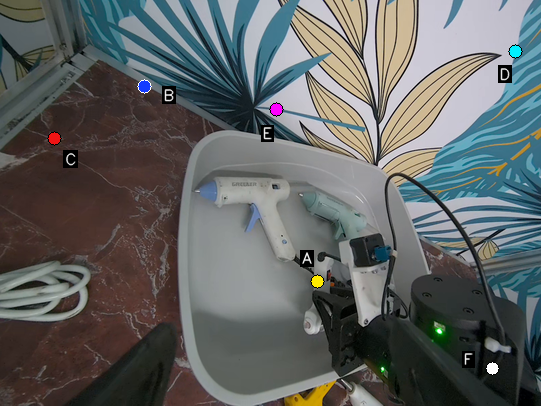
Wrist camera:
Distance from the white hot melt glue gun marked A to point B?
About 43 cm.
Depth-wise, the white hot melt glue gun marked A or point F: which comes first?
Point F is in front.
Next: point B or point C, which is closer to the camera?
Point C is closer.
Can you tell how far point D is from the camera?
Looks like 30 cm.
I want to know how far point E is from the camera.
Estimated at 44 cm.
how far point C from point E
I'd say 34 cm.
